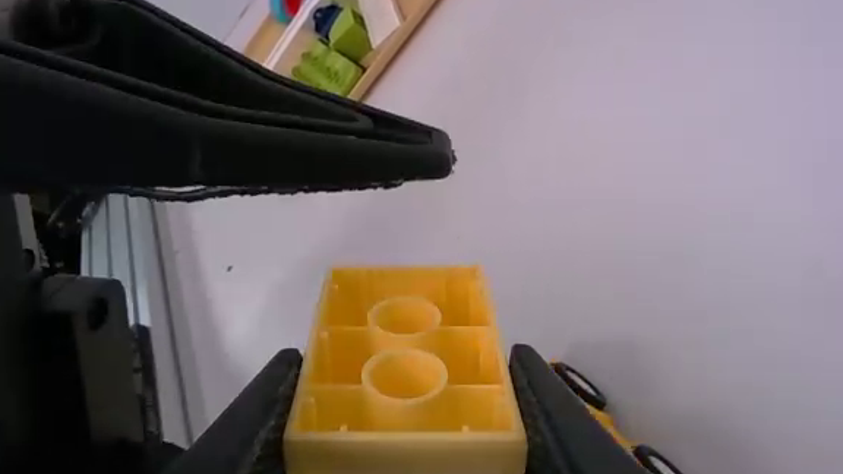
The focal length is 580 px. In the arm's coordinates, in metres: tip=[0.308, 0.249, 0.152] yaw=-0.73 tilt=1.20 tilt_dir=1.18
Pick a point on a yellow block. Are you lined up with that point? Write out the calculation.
Yellow block: at (403, 457)
Going straight down, the gripper lands at: (408, 379)
Offset right in the image: about 0.008 m
Offset up in the image: about -0.014 m
Image right, in the arm's axes = (cos(yaw), sin(yaw)) = (cos(-0.73), sin(-0.73)) = (0.745, -0.667)
Image up, in the arm's axes = (-sin(yaw), cos(yaw)) = (0.667, 0.745)
Move = offset right * image right + offset up * image up = 0.008 * (0.745, -0.667) + (-0.014) * (0.667, 0.745) = (-0.003, -0.016) m
Target = tip + move = (0.308, 0.249) + (-0.003, -0.016) = (0.305, 0.233) m
Distance to move = sqrt((-0.003)^2 + (-0.016)^2) = 0.016 m
Lined up (within 0.02 m)? 0.016 < 0.02, so yes
